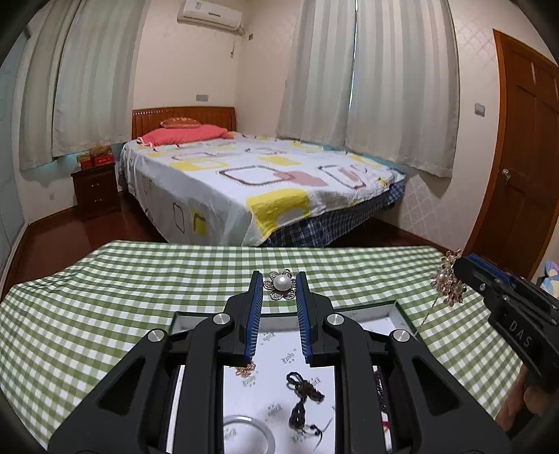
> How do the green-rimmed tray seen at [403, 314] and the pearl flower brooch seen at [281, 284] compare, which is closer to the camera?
pearl flower brooch
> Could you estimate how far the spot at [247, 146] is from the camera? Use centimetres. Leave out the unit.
150.9
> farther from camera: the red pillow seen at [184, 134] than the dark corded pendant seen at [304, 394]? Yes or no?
Yes.
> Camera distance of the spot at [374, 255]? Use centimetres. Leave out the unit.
50.3
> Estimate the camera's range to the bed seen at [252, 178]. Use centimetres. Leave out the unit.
70.0
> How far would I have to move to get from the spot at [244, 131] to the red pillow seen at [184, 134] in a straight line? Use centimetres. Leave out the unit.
99.3
